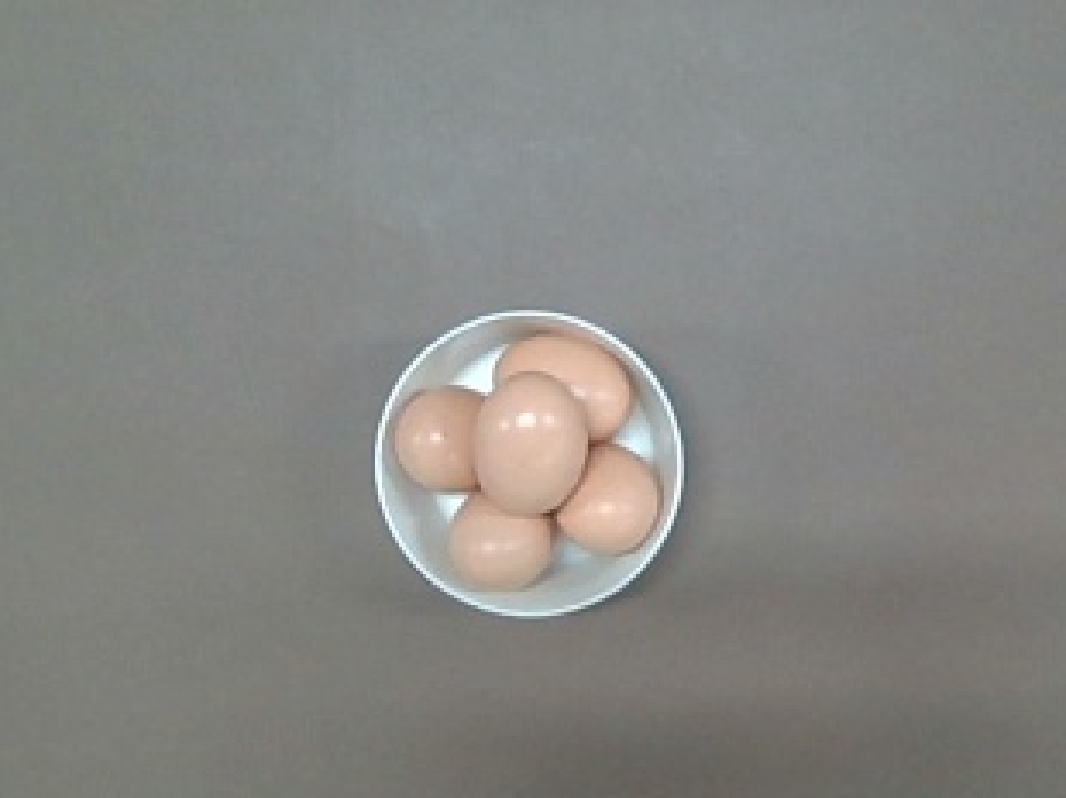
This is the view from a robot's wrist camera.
Query: How wide is the bowl, so I know how far to open the claw (centimetres)? Roughly is fine. Don't use digits.
Result: twelve centimetres
Query: Can you estimate how far the eggs at (534, 466) is from the bowl at (414, 531) (centimetres)? Roughly is fine. Don't use digits.
Result: six centimetres
Query: How much distance separates the camera from the bowl (centimetres)? Roughly is fine. Don't use digits.
Result: fifty-three centimetres
